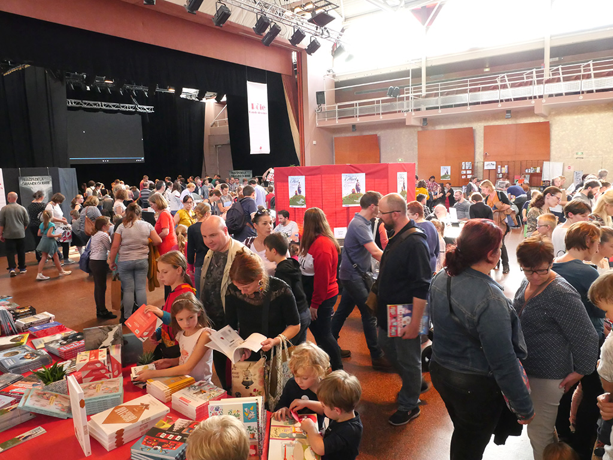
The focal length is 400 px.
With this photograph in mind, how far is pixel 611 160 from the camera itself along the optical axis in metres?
13.5

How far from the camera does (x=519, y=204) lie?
33.3 feet

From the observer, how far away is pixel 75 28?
9141 mm

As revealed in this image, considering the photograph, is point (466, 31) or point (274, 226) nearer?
point (274, 226)

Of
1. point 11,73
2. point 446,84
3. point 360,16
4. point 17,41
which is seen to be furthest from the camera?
point 446,84

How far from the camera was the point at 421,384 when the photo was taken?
8.98ft

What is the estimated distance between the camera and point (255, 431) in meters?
1.60

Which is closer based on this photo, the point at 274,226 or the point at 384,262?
the point at 384,262

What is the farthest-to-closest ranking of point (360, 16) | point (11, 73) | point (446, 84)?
point (446, 84)
point (360, 16)
point (11, 73)

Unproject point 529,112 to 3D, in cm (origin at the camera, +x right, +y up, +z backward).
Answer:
(827, 434, -1476)

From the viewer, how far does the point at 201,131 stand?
23.1 meters

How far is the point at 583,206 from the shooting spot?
326 cm

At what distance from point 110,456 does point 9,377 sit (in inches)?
39.6

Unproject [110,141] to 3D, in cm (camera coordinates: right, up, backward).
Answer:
(-896, 403, -1819)

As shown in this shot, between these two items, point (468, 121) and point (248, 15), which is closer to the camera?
point (248, 15)

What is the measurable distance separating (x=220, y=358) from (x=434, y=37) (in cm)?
1686

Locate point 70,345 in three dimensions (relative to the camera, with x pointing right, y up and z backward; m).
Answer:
(-1.52, -0.74, -2.57)

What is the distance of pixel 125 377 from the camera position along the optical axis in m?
2.28

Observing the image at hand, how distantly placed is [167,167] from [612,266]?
21.2 m

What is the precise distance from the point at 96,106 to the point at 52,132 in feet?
21.8

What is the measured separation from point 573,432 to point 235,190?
12.7m

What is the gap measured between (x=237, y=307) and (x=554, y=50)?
18.7 metres

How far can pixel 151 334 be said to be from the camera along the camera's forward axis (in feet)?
7.72
